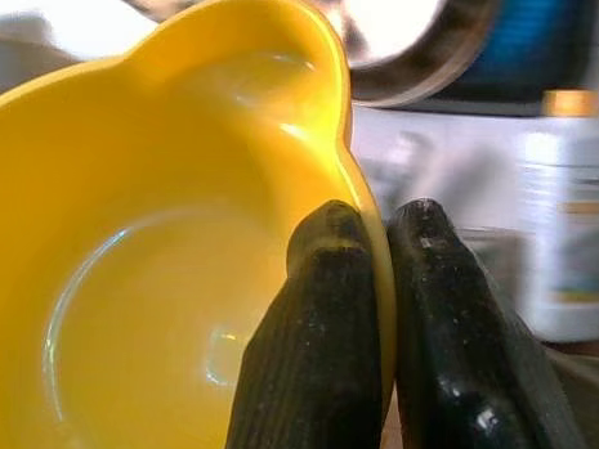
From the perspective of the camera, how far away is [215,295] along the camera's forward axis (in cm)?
14.3

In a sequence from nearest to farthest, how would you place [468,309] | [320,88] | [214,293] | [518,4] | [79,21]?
[468,309]
[320,88]
[214,293]
[518,4]
[79,21]

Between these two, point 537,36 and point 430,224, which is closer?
point 430,224

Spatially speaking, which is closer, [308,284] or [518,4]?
[308,284]

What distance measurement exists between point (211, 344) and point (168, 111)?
0.062 m

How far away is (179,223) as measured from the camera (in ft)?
0.492

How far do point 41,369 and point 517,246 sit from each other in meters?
0.425

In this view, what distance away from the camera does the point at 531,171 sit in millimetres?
459

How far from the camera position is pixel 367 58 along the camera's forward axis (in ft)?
1.634

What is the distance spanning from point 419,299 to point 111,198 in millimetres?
106

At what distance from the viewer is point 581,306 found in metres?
0.444

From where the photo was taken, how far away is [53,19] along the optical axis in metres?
0.760

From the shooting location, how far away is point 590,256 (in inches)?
17.18

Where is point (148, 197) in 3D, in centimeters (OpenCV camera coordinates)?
(-4.2, -0.8, 14.9)

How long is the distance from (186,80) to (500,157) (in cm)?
47.2

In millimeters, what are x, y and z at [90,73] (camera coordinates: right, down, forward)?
(-48, -35, 121)

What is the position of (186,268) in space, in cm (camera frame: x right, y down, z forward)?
(-3.1, 1.2, 14.7)

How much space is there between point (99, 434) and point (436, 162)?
0.487m

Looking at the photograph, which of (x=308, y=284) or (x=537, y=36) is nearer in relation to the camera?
(x=308, y=284)

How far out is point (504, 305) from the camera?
0.066 meters

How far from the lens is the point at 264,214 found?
0.144 meters

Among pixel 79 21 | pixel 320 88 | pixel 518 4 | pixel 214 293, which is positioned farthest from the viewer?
pixel 79 21

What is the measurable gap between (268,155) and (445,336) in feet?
0.286
